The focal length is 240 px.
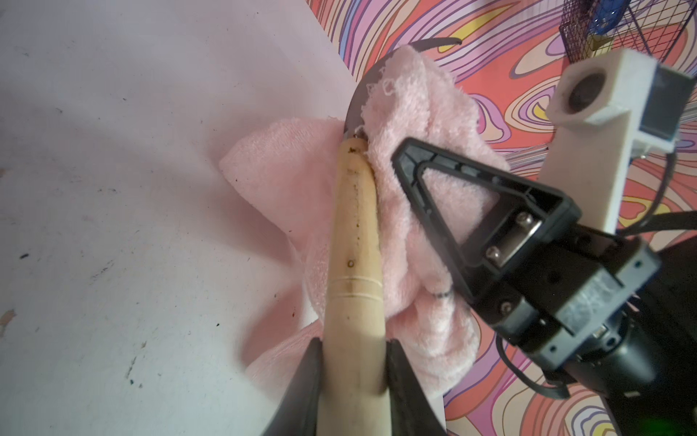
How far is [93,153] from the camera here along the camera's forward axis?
0.143 metres

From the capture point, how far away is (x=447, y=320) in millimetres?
125

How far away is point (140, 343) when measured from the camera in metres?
0.145

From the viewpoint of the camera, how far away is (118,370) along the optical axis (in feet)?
0.444

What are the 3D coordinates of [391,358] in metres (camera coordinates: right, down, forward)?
(0.014, 0.046, 0.084)

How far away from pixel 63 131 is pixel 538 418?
0.903 metres

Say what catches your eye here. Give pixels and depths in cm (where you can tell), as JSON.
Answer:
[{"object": "pink rag", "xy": [414, 124], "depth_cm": 12.3}, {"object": "blade", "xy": [358, 97]}]

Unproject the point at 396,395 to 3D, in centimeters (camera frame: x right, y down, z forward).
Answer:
(1.3, 4.8, 6.9)

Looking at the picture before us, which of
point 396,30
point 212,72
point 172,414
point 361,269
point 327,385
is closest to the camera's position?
point 327,385

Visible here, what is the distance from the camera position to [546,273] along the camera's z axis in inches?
4.34

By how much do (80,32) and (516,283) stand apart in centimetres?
28.0

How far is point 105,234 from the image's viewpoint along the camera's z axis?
141 mm

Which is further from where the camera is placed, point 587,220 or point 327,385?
point 587,220

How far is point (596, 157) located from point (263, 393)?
0.903 feet

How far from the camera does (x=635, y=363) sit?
14.1 cm

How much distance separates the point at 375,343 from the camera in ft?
0.286

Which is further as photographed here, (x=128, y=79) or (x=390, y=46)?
(x=390, y=46)

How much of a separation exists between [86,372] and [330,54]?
487 millimetres
